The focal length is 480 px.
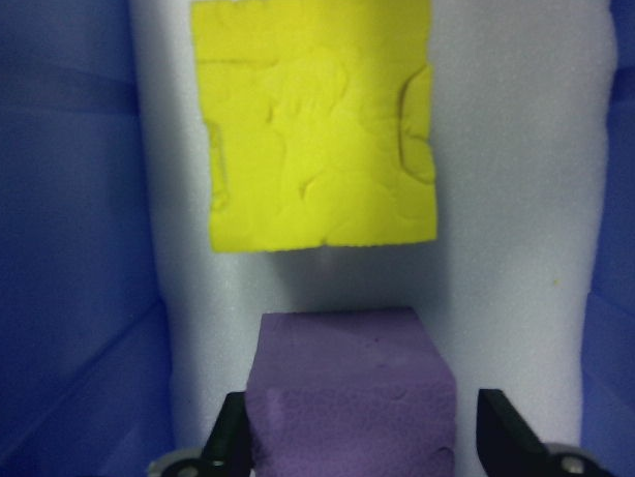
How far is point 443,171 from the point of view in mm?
178

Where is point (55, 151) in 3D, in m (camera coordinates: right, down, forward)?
(-0.071, -0.024, 0.131)

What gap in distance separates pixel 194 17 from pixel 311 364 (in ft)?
0.325

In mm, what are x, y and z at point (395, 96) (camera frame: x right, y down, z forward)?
(19, -35, 117)

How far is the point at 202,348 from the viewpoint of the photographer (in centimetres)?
19.6

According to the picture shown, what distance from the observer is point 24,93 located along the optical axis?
11.8cm

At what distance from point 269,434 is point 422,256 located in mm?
89

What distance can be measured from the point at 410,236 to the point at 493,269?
0.077m

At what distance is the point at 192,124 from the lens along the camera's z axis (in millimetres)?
178

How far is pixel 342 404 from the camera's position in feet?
0.429

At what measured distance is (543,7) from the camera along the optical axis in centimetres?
16.5

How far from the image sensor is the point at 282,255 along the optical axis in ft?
0.615

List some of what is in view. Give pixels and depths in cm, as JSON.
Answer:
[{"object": "purple block", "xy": [349, 394], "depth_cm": 13.0}, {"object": "yellow block", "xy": [318, 120], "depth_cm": 11.9}]

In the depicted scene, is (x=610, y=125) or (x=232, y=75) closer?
(x=232, y=75)

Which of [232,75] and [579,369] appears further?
[579,369]

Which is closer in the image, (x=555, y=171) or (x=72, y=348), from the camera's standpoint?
(x=72, y=348)

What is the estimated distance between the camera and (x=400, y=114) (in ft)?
0.385

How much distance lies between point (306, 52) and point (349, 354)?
89 millimetres
